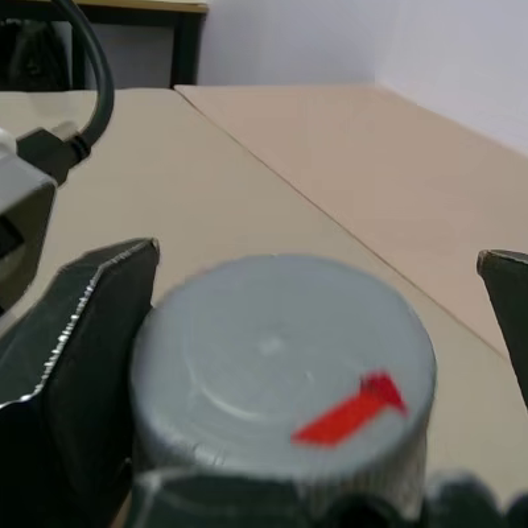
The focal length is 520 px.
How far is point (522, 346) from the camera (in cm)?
8.5
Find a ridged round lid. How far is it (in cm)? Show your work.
Pixel: (279, 375)
Edge pixels: (131, 364), (434, 400)
Apparent size = sqrt((434 - 131)^2 + (400 - 364)^2) = 305 px
Real size ≈ 4.4 cm
Distance from the camera = focal length * real size / apparent size = 520 * 4.4 / 305 = 7.5 cm
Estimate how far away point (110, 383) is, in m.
0.072
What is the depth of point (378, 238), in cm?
43.6
